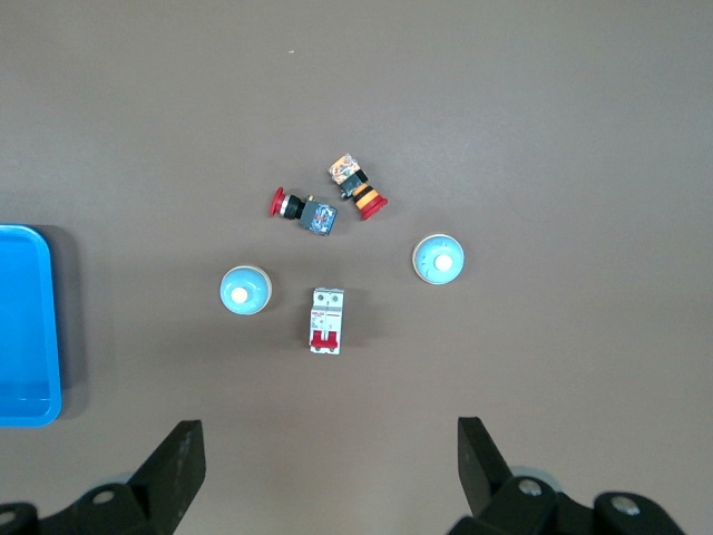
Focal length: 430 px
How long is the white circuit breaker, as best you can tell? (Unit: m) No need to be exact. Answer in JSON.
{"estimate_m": 0.08}
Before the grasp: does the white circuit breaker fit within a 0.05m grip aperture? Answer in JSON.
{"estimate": true}
